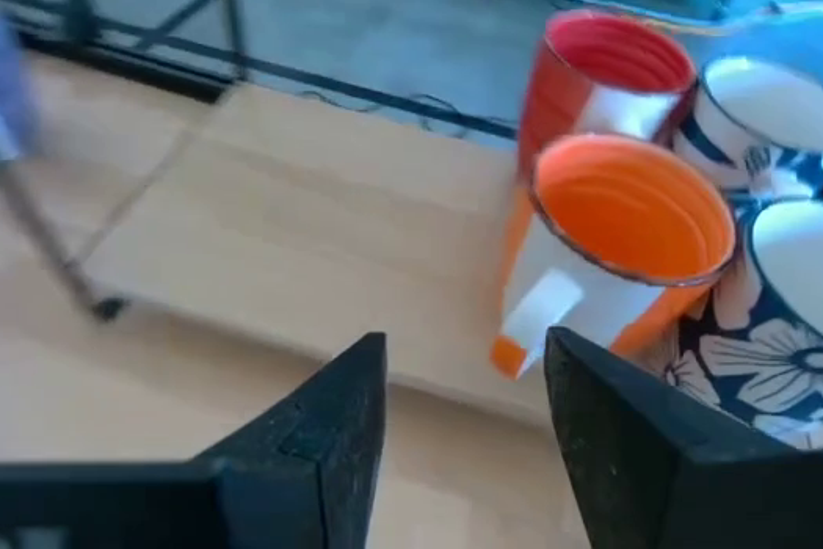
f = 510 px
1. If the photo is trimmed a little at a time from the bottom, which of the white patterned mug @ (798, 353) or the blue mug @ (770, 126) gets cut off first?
the white patterned mug
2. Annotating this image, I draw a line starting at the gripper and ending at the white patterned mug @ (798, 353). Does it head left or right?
right
